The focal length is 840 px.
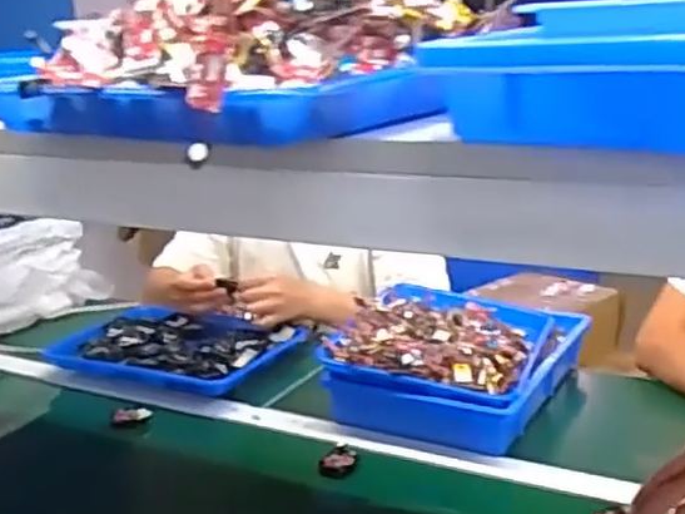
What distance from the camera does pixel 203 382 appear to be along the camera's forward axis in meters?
1.05

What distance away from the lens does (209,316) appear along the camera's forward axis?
1.27 meters

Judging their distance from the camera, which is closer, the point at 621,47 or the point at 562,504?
the point at 621,47

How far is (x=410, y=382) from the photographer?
926 millimetres

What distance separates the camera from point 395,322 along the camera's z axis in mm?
1072

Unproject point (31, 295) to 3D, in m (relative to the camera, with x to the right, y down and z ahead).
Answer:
(-0.499, 0.064, 1.338)

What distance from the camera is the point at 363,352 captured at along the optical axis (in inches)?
37.99

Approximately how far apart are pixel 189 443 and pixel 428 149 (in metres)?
0.71

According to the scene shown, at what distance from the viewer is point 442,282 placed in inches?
50.68

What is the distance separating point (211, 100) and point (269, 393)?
78.9cm

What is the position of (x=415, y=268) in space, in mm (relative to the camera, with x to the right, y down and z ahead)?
(111, 22, 1288)

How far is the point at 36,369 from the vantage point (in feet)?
3.83

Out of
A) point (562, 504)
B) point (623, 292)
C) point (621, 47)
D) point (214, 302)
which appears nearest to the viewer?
point (621, 47)

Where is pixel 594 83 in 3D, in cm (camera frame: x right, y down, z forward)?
(9.9, -6.7, 34.0)

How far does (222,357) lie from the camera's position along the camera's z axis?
109.9 centimetres

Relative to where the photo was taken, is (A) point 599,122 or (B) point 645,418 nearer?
(A) point 599,122

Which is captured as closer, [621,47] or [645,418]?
[621,47]

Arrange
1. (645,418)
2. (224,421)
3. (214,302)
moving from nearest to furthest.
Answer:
1. (224,421)
2. (645,418)
3. (214,302)

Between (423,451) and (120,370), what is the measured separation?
41.4cm

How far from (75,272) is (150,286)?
13.2 cm

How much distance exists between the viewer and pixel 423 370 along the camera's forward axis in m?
0.94

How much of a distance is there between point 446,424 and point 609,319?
1.59 meters

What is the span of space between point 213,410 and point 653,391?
588mm
